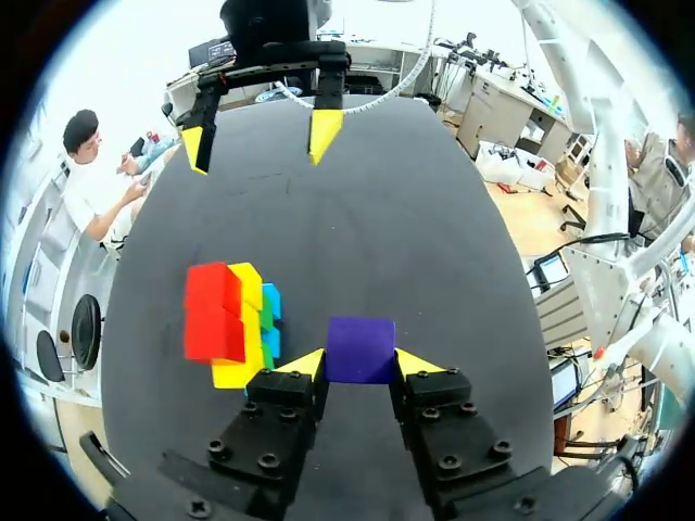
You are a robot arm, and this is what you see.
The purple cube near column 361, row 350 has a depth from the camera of 9.9 centimetres.
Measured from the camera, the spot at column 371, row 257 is 27.2 centimetres away.
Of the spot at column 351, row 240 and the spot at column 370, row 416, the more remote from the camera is the spot at column 351, row 240.
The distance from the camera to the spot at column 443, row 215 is 31.3 centimetres.
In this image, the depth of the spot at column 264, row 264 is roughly 26.1 centimetres.
